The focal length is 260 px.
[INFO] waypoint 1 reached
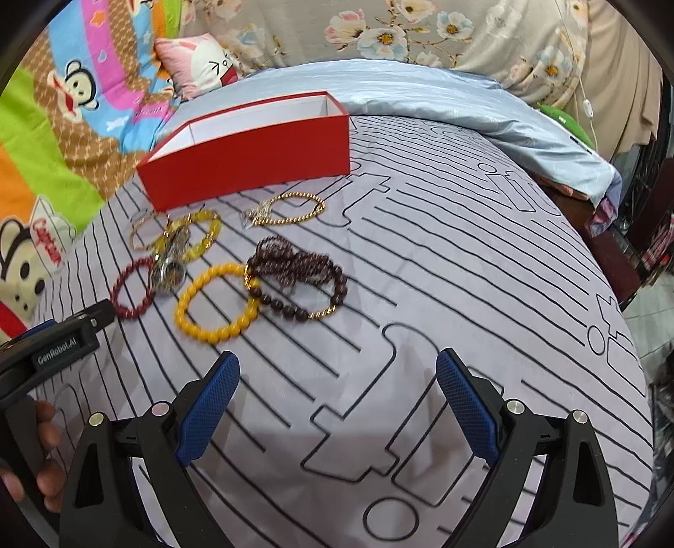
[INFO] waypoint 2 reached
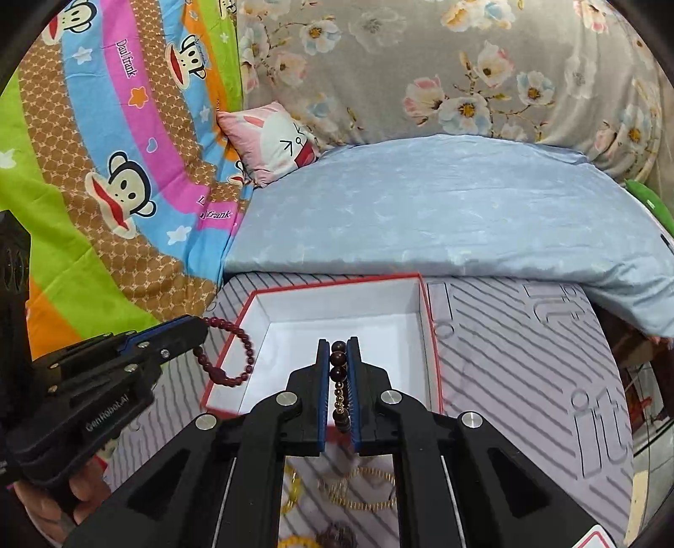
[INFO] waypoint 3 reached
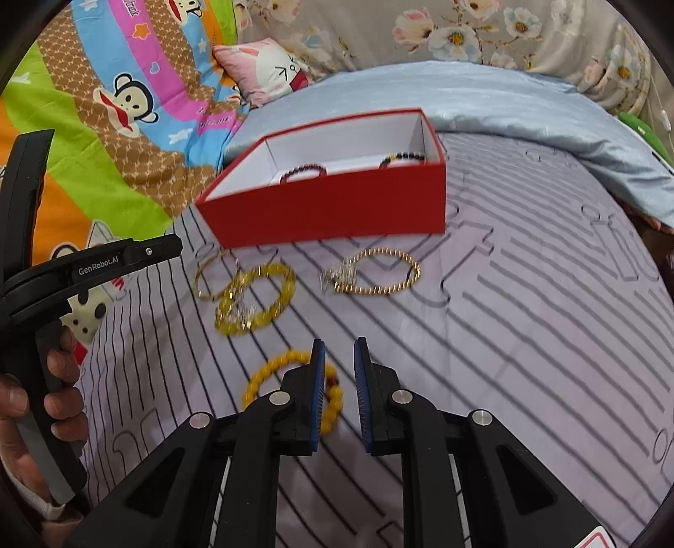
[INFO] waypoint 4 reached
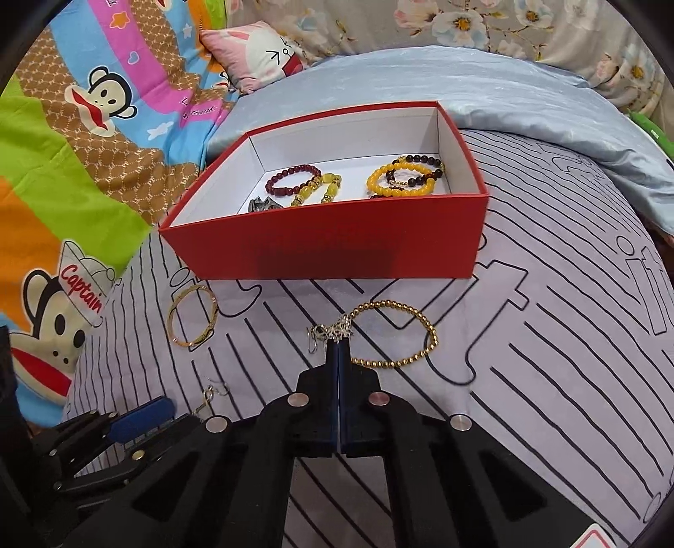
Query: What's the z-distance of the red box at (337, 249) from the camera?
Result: The distance between the lens and the red box at (337, 249) is 155 millimeters.
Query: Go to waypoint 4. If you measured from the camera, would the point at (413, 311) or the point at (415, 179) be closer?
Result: Checking the point at (413, 311) against the point at (415, 179), the one with less depth is the point at (413, 311).
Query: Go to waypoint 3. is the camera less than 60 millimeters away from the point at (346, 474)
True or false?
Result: false
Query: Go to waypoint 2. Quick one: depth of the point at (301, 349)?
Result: As far as I can tell, the point at (301, 349) is 336 millimeters from the camera.
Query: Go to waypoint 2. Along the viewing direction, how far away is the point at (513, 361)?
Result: The camera sees the point at (513, 361) at a depth of 244 millimeters.
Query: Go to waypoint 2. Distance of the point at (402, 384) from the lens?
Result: Looking through the camera, the point at (402, 384) is about 265 millimeters away.
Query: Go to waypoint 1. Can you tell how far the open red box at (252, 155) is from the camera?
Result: In camera coordinates, the open red box at (252, 155) has a depth of 217 millimeters.
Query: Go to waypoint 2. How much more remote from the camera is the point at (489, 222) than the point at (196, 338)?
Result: The point at (489, 222) sits deeper in the scene than the point at (196, 338), by 270 millimeters.
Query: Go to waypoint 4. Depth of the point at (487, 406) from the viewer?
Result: The picture puts the point at (487, 406) at a depth of 111 millimeters.
